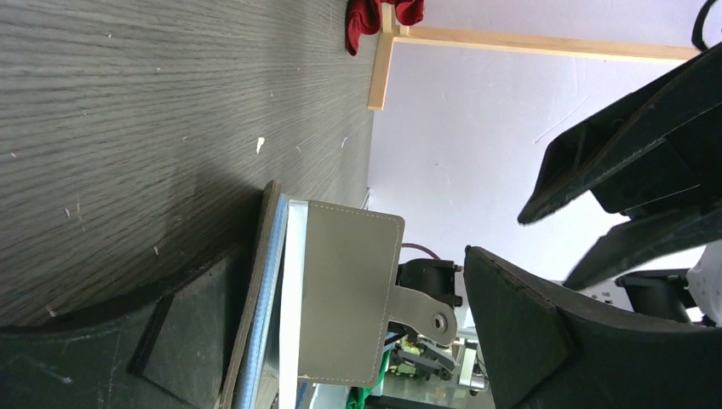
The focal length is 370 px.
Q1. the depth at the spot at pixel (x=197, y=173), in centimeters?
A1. 13cm or so.

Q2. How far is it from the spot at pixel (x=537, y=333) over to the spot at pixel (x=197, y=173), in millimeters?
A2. That's roughly 117mm.

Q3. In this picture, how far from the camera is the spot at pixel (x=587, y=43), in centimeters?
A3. That's 60cm.

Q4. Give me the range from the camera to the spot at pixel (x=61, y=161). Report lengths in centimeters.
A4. Close to 8cm.

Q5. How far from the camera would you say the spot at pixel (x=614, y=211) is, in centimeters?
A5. It's roughly 23cm from the lens.

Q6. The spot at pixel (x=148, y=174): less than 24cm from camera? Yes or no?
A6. yes

